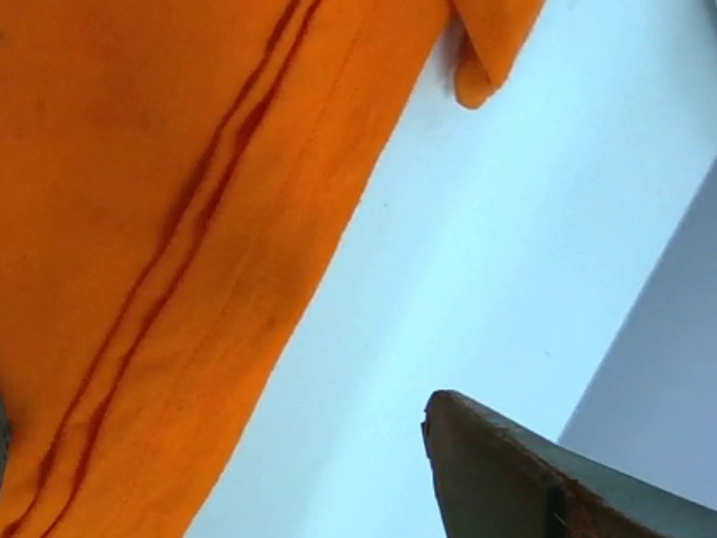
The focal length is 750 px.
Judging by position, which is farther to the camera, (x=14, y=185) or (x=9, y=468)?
(x=9, y=468)

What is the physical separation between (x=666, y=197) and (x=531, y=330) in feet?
0.384

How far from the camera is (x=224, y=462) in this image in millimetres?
199

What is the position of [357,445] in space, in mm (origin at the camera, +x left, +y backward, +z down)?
(1, -269, 64)

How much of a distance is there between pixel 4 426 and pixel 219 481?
87 mm

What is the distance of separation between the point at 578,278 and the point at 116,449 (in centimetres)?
25.5

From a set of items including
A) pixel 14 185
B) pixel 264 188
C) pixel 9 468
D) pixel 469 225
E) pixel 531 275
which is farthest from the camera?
pixel 531 275

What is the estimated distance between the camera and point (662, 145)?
0.372 metres

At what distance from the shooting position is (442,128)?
0.741 feet

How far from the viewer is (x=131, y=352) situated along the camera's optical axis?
0.523 ft

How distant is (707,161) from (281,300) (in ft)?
1.061

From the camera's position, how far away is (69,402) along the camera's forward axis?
152 mm

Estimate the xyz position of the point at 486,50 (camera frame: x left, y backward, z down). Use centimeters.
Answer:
(-3.2, -21.0, -5.7)

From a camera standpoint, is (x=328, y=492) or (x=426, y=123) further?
(x=328, y=492)

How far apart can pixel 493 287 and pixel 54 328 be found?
194 millimetres

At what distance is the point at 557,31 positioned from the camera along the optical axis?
0.832 feet

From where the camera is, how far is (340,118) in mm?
181

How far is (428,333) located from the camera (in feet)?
0.901

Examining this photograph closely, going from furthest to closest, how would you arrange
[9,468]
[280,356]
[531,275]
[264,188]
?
[531,275]
[280,356]
[264,188]
[9,468]

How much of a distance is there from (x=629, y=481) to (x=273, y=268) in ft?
0.342

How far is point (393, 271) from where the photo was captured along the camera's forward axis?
9.40 inches

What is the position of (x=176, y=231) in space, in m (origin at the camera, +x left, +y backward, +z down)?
(0.039, -0.156, -0.008)

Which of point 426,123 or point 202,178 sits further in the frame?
point 426,123
